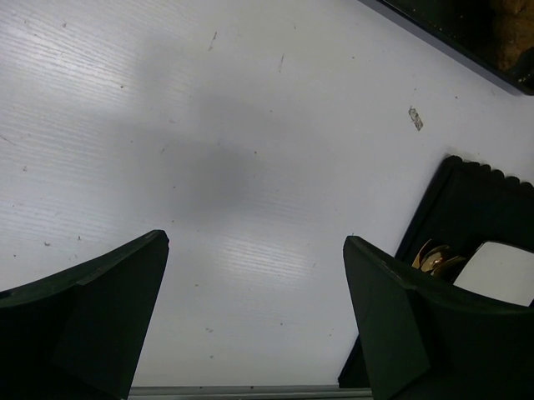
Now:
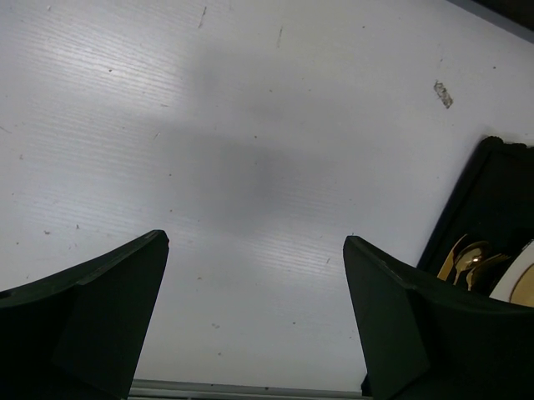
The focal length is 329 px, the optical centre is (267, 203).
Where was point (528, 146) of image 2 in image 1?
[481, 164]
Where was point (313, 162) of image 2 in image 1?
[304, 176]
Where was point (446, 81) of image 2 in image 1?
[418, 107]
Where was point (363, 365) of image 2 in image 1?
[342, 360]
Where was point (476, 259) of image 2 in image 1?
[437, 261]
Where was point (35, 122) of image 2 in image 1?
[42, 135]
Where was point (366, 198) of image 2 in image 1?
[349, 209]
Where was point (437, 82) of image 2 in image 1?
[411, 108]
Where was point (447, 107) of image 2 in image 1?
[418, 129]
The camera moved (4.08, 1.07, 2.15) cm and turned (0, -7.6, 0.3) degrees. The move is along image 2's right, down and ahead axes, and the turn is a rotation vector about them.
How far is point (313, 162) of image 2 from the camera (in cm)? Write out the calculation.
Match in image 1: (304, 176)
Lens distortion: small
Without the rotation = (304, 176) rotated by (0, 7.6, -0.3) degrees = (349, 175)
Disparity in x = 349 - 313 = 36 px
Pixels from centre = 349 - 267 = 82 px
Depth = (focal length * move right - pixels from centre * move ahead) / disparity = (329 * 4.08 - 82 * 2.15) / 36 = (1342.32 - 176.3) / 36 = 1166.02 / 36 = 32.4 cm
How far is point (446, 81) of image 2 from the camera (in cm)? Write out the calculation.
Match in image 1: (418, 107)
Lens distortion: small
Without the rotation = (418, 107) rotated by (0, 7.6, -0.3) degrees = (474, 99)
Disparity in x = 474 - 446 = 28 px
Pixels from centre = 474 - 267 = 207 px
Depth = (focal length * move right - pixels from centre * move ahead) / disparity = (329 * 4.08 - 207 * 2.15) / 28 = (1342.32 - 445.05) / 28 = 897.27 / 28 = 32.0 cm
